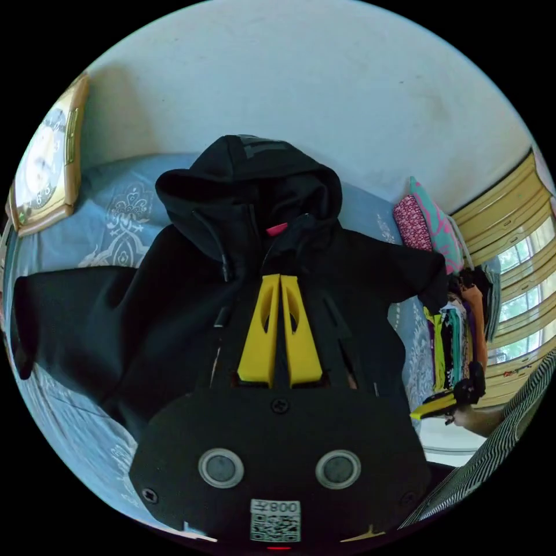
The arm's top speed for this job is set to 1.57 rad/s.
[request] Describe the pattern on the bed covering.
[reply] It is blue with a pale, ornate decorative design.
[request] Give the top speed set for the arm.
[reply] The arm's top speed is set to 1.57 rad/s.
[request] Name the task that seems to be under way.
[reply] Folding or arranging clothes
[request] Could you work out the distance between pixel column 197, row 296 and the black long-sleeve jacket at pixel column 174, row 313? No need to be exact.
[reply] 41 mm
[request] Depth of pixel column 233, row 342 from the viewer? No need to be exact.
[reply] 75 mm
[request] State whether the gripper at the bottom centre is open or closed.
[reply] Nearly closed
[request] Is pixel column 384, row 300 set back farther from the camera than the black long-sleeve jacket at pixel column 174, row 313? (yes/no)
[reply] yes
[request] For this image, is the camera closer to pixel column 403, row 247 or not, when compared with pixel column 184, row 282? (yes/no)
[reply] no
